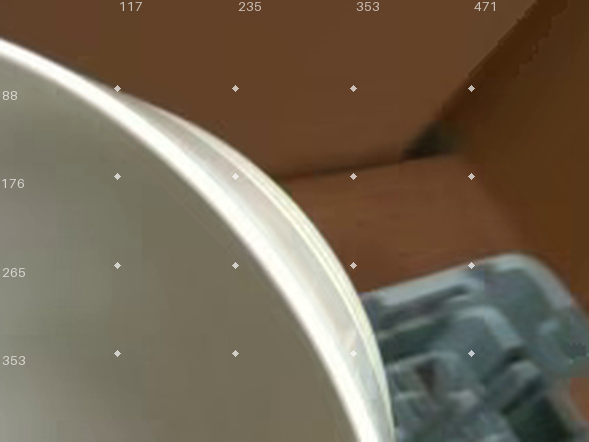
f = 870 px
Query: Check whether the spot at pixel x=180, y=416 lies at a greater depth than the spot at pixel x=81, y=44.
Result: no
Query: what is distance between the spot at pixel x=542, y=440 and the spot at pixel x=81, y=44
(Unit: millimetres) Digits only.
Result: 289
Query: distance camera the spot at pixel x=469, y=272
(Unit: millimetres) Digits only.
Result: 459
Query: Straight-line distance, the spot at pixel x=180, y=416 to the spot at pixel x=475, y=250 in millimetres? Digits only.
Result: 533
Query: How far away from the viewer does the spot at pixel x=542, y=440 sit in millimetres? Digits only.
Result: 433
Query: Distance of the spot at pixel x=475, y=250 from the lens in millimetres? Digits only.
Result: 646
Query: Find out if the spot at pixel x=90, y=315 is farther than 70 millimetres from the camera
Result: yes
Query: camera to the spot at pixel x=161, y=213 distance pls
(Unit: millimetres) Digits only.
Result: 124
